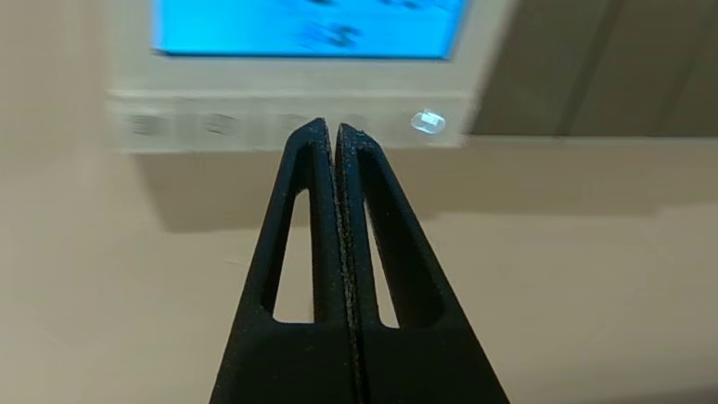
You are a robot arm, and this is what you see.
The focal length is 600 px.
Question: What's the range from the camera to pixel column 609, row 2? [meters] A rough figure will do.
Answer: Roughly 0.14 m

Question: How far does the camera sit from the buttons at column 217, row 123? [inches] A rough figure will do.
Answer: Roughly 5 in

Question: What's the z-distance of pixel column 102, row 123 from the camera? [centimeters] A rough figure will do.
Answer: Roughly 14 cm

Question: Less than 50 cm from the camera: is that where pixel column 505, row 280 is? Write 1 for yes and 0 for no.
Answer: 1

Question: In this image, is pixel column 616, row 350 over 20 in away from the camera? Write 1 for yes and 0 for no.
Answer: 0

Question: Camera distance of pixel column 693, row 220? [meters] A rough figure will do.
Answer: Roughly 0.24 m

